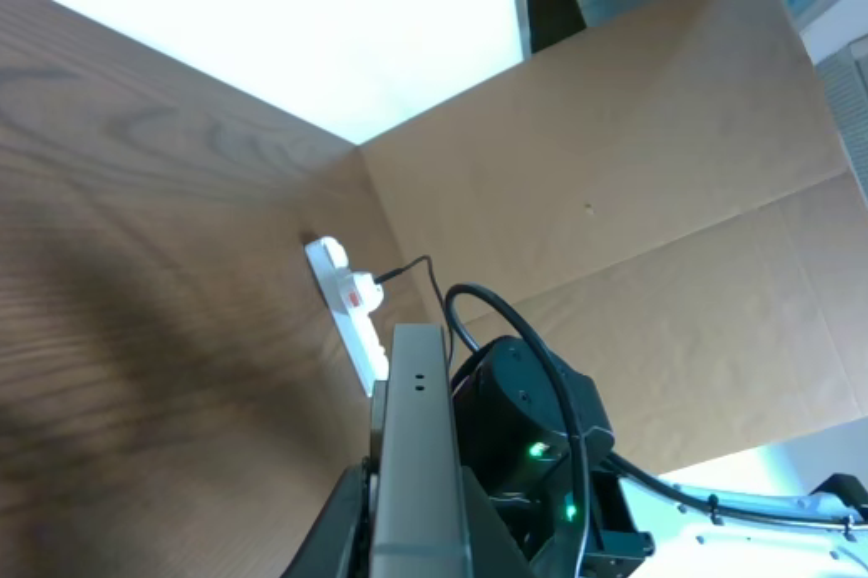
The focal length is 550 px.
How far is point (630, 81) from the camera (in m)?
0.958
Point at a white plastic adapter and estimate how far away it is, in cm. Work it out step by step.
Location: (352, 294)
Edges: (336, 321), (380, 301)
Size in pixels = √((380 - 336)² + (321 - 301)²) = 48 px
True size ≈ 6.0 cm
Depth = focal length · true size / size in pixels = 550 · 6.0 / 48 = 68.8 cm
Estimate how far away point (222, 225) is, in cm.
51.9
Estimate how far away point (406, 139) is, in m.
1.068
